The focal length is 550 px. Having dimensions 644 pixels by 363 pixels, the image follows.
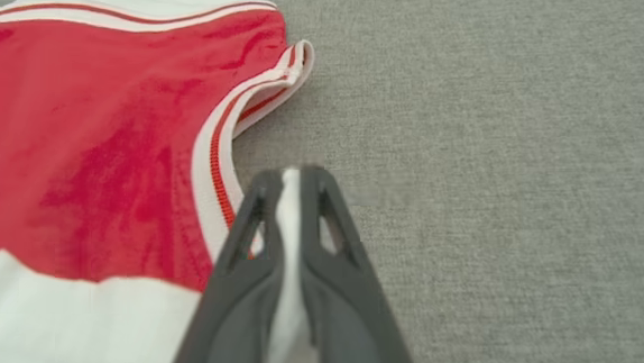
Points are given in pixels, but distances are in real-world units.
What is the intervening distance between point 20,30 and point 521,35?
22.6 centimetres

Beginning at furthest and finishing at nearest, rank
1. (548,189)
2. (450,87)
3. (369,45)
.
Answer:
1. (369,45)
2. (450,87)
3. (548,189)

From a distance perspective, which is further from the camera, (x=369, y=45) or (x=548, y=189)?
(x=369, y=45)

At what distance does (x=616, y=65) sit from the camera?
0.223m

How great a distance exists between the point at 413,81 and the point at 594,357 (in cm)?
11.7

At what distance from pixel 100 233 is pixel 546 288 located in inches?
5.09

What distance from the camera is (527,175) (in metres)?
0.186

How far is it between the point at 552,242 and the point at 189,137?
114 millimetres

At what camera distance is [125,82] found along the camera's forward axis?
0.207 m

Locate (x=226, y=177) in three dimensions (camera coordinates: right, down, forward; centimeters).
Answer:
(-2.7, -0.1, 15.6)

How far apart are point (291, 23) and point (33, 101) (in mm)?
122

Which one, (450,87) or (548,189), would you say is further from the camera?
(450,87)

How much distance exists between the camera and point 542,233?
17.2cm

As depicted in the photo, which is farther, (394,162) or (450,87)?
(450,87)

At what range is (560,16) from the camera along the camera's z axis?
0.250 m

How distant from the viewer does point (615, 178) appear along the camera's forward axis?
7.26 inches

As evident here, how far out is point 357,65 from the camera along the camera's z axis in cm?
23.2

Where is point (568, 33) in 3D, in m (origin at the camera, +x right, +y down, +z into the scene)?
(0.104, -0.063, 0.239)

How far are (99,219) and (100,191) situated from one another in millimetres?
11

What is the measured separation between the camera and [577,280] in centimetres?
16.2

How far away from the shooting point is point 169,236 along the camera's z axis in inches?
6.32

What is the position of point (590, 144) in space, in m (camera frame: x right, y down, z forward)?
(0.091, -0.013, 0.195)

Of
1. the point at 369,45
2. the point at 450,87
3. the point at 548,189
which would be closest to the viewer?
the point at 548,189
